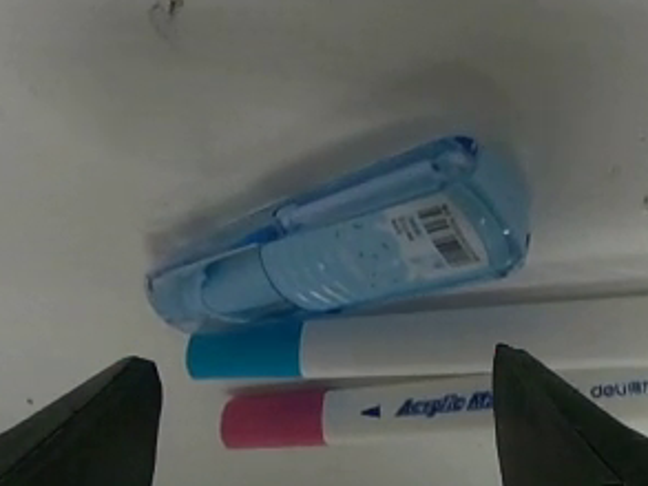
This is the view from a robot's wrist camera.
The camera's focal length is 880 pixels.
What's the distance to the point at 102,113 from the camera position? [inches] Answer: 7
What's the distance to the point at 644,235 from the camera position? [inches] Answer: 6
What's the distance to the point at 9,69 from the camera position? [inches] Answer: 7
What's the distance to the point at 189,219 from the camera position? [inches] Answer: 7
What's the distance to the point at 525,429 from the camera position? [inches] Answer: 5
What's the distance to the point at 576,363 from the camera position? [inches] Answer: 7
